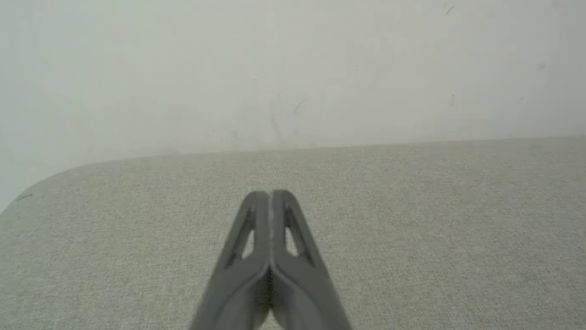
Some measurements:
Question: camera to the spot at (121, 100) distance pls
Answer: approx. 59.6 centimeters

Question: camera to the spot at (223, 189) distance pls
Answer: approx. 40.1 centimeters

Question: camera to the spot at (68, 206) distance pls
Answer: approx. 40.0 centimeters

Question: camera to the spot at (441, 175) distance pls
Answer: approx. 39.9 centimeters

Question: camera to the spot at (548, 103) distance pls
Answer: approx. 64.7 centimeters

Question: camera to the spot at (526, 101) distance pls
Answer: approx. 64.2 centimeters

